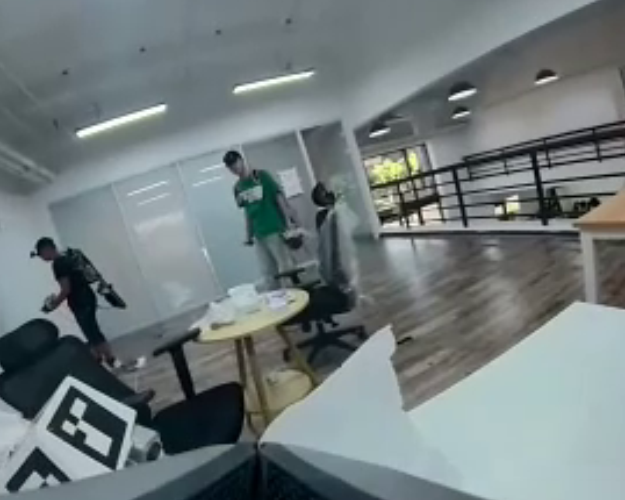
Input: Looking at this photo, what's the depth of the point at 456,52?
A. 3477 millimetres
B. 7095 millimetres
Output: A. 3477 millimetres
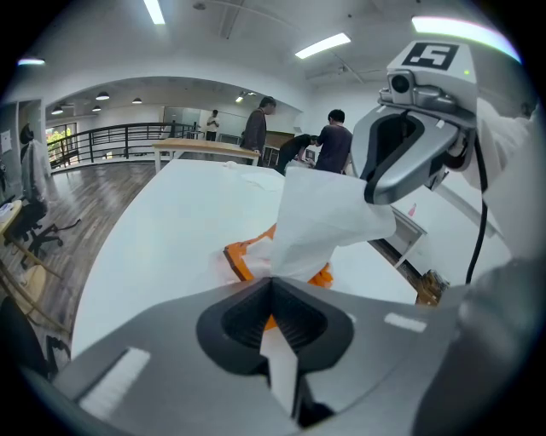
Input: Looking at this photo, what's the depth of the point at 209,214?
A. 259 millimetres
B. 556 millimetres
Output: A. 259 millimetres
